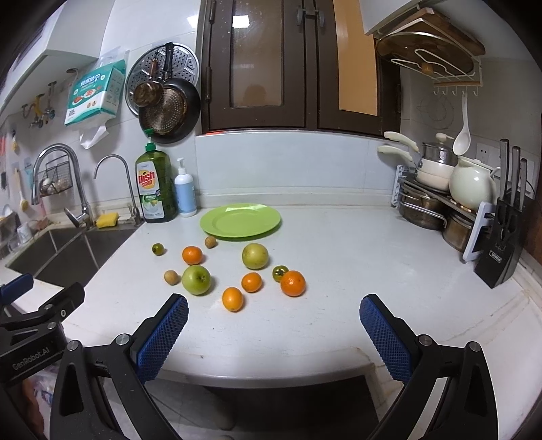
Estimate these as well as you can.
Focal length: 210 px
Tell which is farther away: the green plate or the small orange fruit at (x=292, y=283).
green plate
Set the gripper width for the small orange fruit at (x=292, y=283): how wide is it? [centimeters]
4.0
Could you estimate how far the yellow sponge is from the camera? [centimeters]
60.1
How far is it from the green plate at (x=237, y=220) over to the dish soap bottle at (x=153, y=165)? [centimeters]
30.4
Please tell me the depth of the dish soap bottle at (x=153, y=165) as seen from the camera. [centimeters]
51.0
